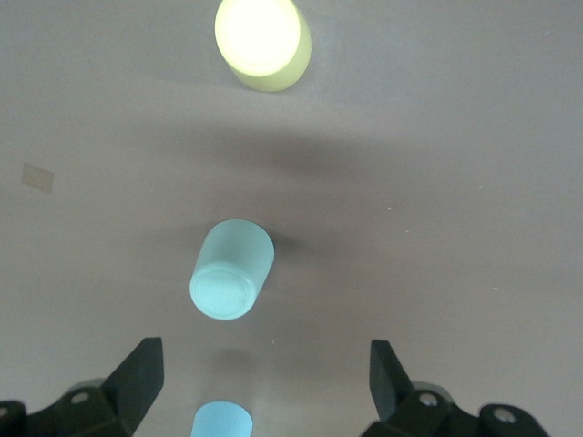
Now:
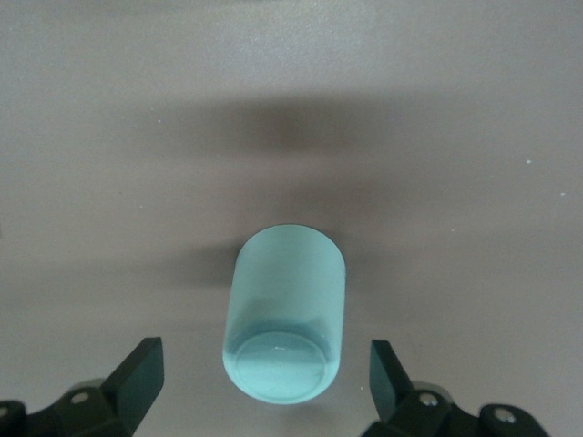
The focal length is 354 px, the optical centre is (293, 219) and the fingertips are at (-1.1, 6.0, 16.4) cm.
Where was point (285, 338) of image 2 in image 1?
[228, 275]
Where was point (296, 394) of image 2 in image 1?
[227, 313]
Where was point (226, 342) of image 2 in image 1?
[193, 271]
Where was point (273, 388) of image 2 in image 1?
[214, 306]
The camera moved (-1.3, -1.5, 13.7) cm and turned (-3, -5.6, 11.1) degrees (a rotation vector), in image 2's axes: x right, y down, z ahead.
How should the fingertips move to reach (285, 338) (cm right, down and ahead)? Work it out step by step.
Match in image 1: (228, 275)
Lens distortion: small
With the camera's turn undone = (228, 275) rotated by (3, 5.6, -11.1) degrees = (273, 264)
Shift in y = 264 - 338 = -74 px
Pixels from centre = 264 - 219 = 45 px
Depth = (focal length × move down - pixels from centre × move ahead) / shift = (354 × (-1.5) - 45 × 13.7) / (-74) = (-531 - 616.5) / (-74) = -1147.5 / (-74) = 15.5 cm
Right of the camera = (x - centre x) × depth / focal length = (285 - 293) × 15.5 / 354 = -0.4 cm
Down from the camera = (y - centre y) × depth / focal length = (338 - 219) × 15.5 / 354 = 5.2 cm
From the fingertips = (right, down, depth) - fingertips = (-0.4, 5.2, 15.5) - (-1.1, 6.0, 16.4) = (0.7, -0.8, -0.9) cm
Would closing now pinch that exact spot? yes
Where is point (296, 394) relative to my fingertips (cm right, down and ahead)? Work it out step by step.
Match in image 1: (227, 313)
Lens distortion: small
With the camera's turn undone = (227, 313) rotated by (3, 5.6, -11.1) degrees = (280, 300)
Shift in y = 300 - 394 = -94 px
Pixels from centre = 300 - 219 = 81 px
Depth = (focal length × move down - pixels from centre × move ahead) / shift = (354 × (-1.5) - 81 × 13.7) / (-94) = (-531 - 1109.7) / (-94) = -1640.7 / (-94) = 17.5 cm
Right of the camera = (x - centre x) × depth / focal length = (296 - 293) × 17.5 / 354 = 0.1 cm
Down from the camera = (y - centre y) × depth / focal length = (394 - 219) × 17.5 / 354 = 8.7 cm
From the fingertips = (right, down, depth) - fingertips = (0.1, 8.7, 17.5) - (-1.1, 6.0, 16.4) = (1.2, 2.7, 1.1) cm
Would closing now pinch that exact spot? no
